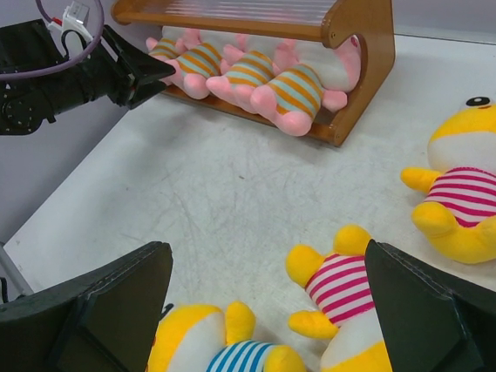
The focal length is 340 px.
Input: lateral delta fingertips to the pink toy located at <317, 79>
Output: Right by 0.071 metres
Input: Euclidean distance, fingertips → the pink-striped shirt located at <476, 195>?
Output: 0.268 metres
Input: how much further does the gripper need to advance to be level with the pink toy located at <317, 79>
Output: 0.351 metres
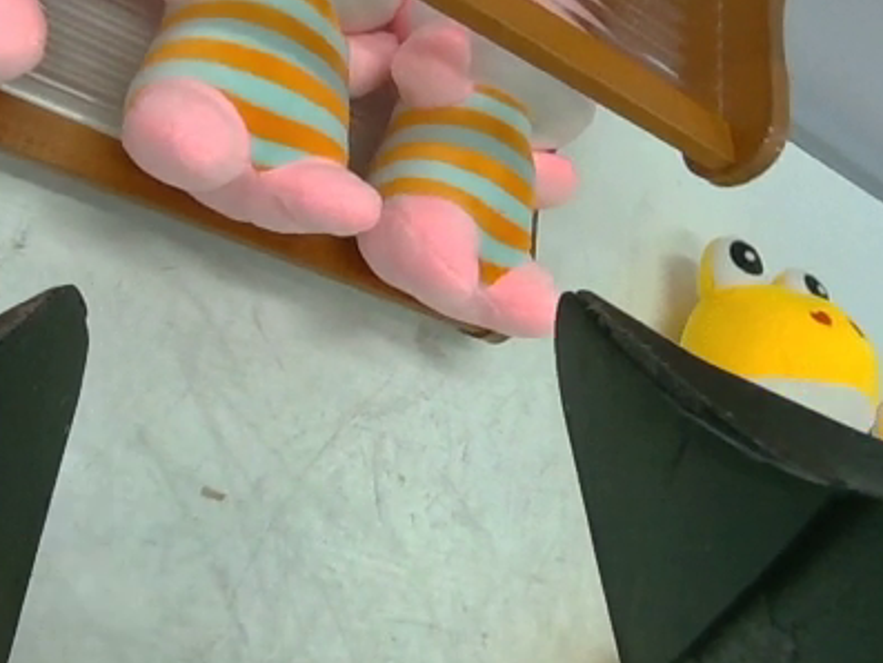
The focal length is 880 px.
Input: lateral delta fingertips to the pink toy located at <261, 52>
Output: Left by 0.029 metres
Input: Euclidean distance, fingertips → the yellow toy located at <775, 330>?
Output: 0.385 metres
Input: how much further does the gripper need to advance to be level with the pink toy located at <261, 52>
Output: 0.152 metres
